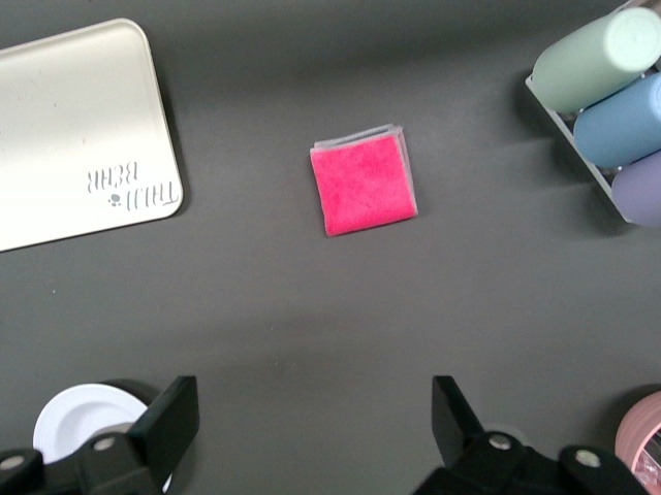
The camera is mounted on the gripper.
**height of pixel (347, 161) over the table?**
1.6 centimeters

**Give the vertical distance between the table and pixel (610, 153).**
8.2 centimeters

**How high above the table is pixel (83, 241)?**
0.0 centimeters

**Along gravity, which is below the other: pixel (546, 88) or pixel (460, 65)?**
Pixel (460, 65)

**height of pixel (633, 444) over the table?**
6.9 centimeters

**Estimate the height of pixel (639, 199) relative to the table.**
8.7 centimeters

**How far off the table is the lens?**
53.3 centimeters

